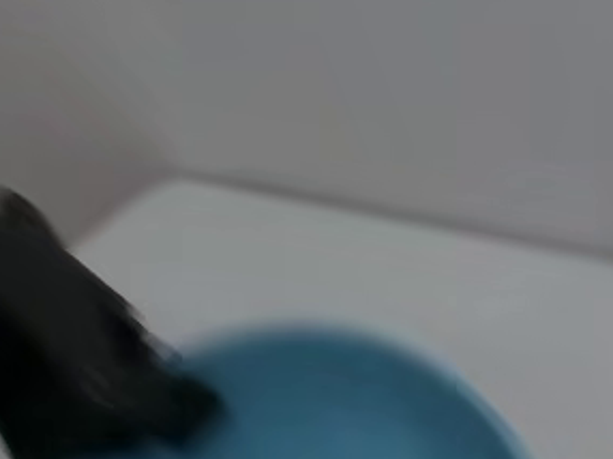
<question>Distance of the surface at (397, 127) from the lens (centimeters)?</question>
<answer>65.0</answer>
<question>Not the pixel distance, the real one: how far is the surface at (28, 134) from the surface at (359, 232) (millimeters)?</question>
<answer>333</answer>
